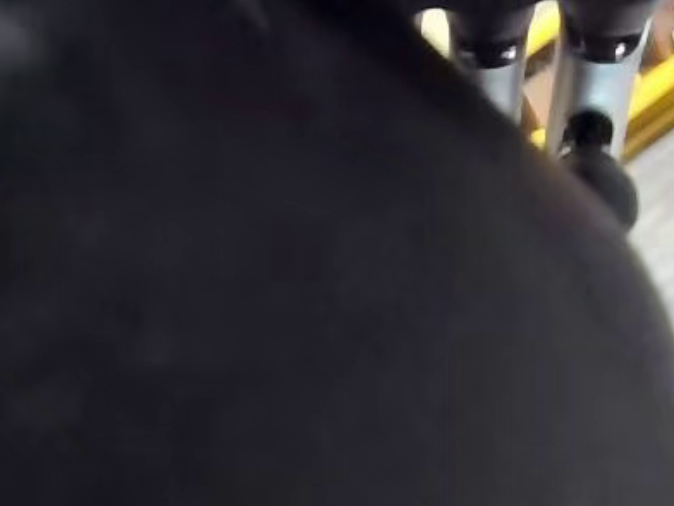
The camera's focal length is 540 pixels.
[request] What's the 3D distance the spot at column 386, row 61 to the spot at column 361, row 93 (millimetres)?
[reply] It comes to 6 mm.
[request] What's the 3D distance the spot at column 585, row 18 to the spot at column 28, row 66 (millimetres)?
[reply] It comes to 78 mm.
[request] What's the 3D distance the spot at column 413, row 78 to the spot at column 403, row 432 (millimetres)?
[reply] It comes to 41 mm.
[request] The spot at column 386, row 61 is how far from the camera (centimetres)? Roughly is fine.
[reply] Close to 6 cm.
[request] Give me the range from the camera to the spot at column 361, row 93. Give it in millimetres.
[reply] Depth: 62 mm.
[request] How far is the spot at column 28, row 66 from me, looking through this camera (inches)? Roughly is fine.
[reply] It's 2 in away.
